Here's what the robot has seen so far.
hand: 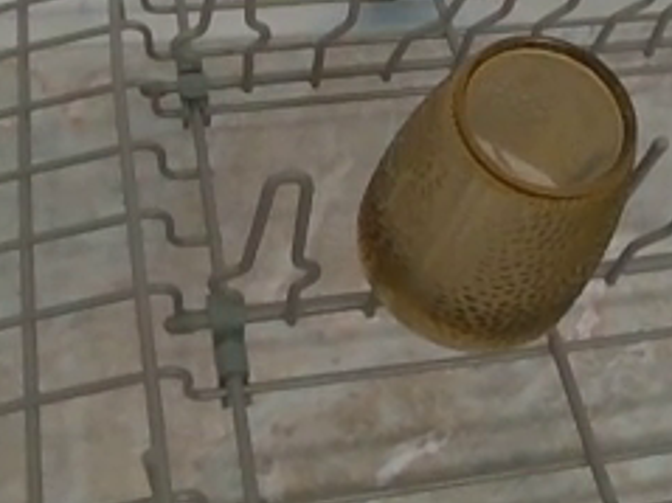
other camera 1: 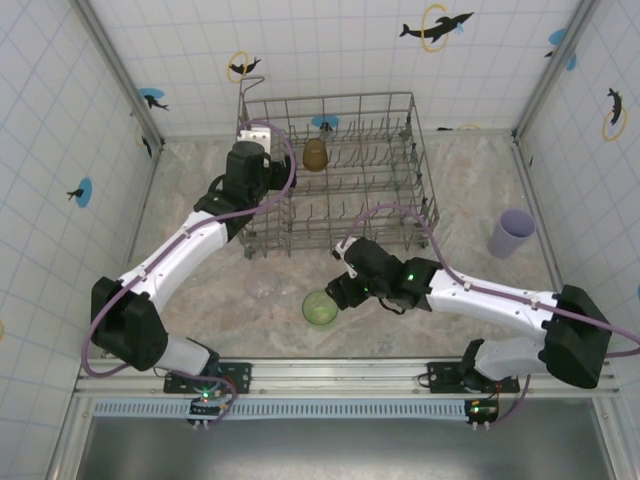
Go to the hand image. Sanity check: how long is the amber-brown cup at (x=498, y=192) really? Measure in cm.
9.1
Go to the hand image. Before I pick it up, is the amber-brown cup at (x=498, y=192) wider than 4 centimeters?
Yes.
